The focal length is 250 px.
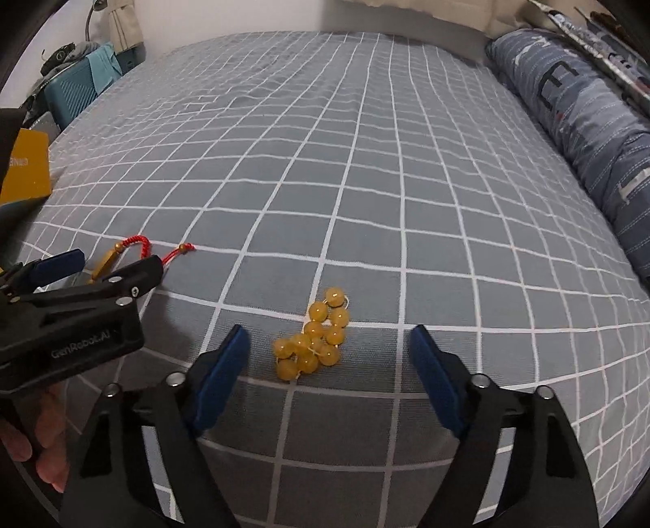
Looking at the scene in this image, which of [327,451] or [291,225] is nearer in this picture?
[327,451]

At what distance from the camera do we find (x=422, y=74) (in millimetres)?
452

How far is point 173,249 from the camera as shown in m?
0.148

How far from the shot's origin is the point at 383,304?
0.135 meters

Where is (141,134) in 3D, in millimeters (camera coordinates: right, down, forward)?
(-302, -206, 268)

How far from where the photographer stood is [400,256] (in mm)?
155

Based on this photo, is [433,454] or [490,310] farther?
[490,310]

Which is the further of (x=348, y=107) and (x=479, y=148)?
(x=348, y=107)

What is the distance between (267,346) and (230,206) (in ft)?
0.363

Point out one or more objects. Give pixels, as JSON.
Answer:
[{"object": "long blue pillow", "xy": [588, 113]}, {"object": "yellow bead bracelet", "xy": [314, 338]}]

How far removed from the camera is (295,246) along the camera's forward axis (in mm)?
155

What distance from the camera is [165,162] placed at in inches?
8.42

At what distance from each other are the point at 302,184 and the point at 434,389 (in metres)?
0.170

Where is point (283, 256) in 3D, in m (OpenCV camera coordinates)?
(-0.029, -0.005, 0.150)

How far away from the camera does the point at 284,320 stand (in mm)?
126

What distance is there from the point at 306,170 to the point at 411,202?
9.3cm

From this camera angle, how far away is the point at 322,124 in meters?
0.268

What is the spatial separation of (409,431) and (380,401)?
2.1 cm
